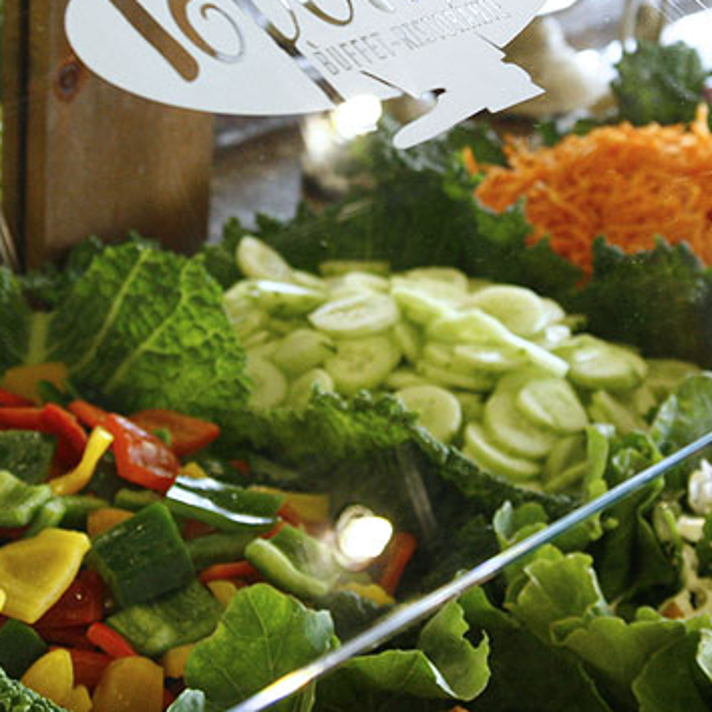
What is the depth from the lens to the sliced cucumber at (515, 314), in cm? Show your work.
Edge pixels: (484, 287), (544, 327)
Actual size across the line of sight ≈ 5.4 cm
Size in the image = √((544 - 484)² + (327 - 287)²) = 72 px
Focal length ≈ 1570 px
Depth = focal length · actual size / size in the image = 1570 · 5.4 / 72 = 117.8 cm
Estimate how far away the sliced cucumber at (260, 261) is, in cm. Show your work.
Edge pixels: (237, 243), (289, 280)
Actual size across the line of sight ≈ 4.4 cm
Size in the image = √((289 - 237)² + (280 - 243)²) = 64 px
Depth = focal length · actual size / size in the image = 1570 · 4.4 / 64 = 107.9 cm
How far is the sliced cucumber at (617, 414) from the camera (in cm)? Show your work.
Edge pixels: (589, 396), (643, 429)
Actual size across the line of sight ≈ 4.5 cm
Size in the image = √((643 - 589)² + (429 - 396)²) = 63 px
Depth = focal length · actual size / size in the image = 1570 · 4.5 / 63 = 112.1 cm
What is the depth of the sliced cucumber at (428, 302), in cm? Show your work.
Edge pixels: (391, 293), (456, 313)
Actual size across the line of sight ≈ 4.9 cm
Size in the image = √((456 - 391)² + (313 - 293)²) = 68 px
Depth = focal length · actual size / size in the image = 1570 · 4.9 / 68 = 113.1 cm
